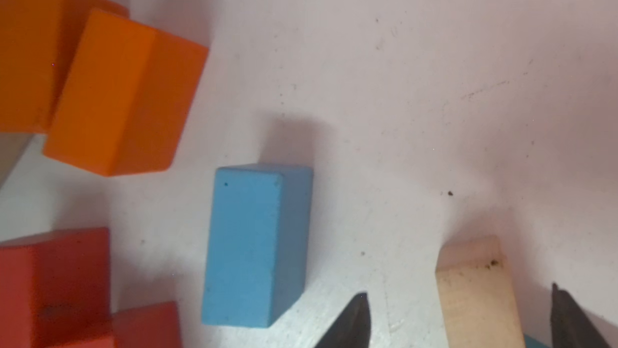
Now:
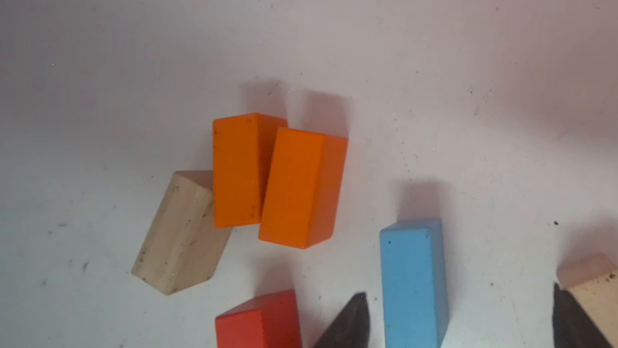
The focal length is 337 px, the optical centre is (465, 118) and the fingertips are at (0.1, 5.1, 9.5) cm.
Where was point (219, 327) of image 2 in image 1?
out of view
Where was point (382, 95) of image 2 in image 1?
[263, 3]
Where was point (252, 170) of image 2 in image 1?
[46, 60]
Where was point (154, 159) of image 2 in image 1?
out of view
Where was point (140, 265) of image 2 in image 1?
out of view
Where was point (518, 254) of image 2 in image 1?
[400, 223]
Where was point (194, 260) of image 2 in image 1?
out of view
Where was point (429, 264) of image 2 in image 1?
[273, 218]
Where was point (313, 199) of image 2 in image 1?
[130, 113]
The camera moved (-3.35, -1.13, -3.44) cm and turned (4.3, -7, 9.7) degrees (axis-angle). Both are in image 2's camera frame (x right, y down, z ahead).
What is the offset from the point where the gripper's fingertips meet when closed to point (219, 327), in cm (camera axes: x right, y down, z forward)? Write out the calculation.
Same point in image 1: out of view, so can't triangulate
Depth ~ 18.8 cm
Right of the camera ~ -13.8 cm
Down from the camera ~ 10.9 cm
Offset = (right, down, depth) - fingertips = (-13.8, 10.9, 18.8) - (0.1, 5.1, 9.5) = (-13.9, 5.8, 9.3) cm
Would the fingertips close on that exact spot? no
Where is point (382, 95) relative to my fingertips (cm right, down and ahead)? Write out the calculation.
Same point in image 1: (263, 3)
Lens distortion: small
Without the rotation = (263, 3) rotated by (-4.3, 7, -9.7) degrees = (306, 66)
Parallax in x = 306 - 382 = -76 px
Pixels from centre = 306 - 465 = -159 px
Depth = (focal length * move right - pixels from centre * move ahead) / parallax = (337 * (-3.35) - (-159) * (-3.44)) / (-76) = (-1128.95 - 546.96) / (-76) = -1675.91 / (-76) = 22.1 cm
Right of the camera = (x - centre x) * depth / focal length = (382 - 465) * 22.1 / 337 = -5.4 cm
Down from the camera = (y - centre y) * depth / focal length = (95 - 118) * 22.1 / 337 = -1.5 cm
Offset = (right, down, depth) - fingertips = (-5.4, -1.5, 22.1) - (0.1, 5.1, 9.5) = (-5.5, -6.6, 12.6) cm
Would the fingertips close on that exact spot? no
